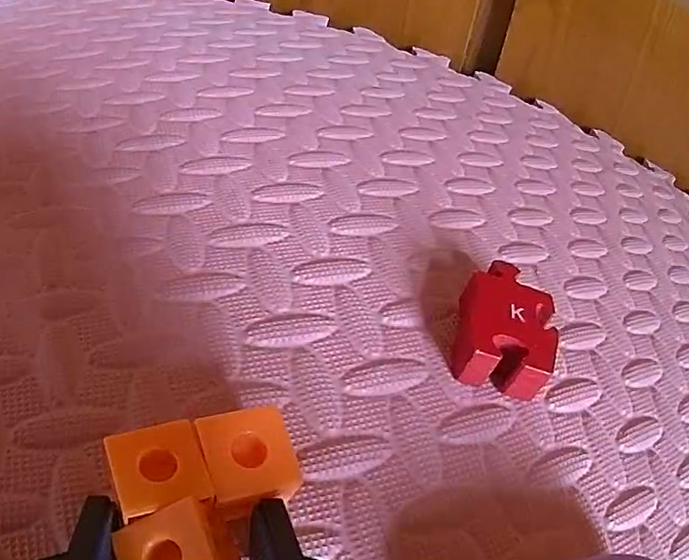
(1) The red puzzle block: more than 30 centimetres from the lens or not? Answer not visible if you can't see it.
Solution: No.
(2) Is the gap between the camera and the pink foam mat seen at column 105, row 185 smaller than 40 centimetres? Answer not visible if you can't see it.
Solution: Yes.
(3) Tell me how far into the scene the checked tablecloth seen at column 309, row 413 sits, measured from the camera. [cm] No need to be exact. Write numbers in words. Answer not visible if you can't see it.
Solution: not visible
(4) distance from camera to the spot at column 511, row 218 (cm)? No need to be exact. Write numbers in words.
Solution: Twenty-four centimetres.
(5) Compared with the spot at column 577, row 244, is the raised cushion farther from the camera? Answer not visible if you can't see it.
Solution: not visible
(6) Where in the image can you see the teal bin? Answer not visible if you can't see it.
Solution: not visible
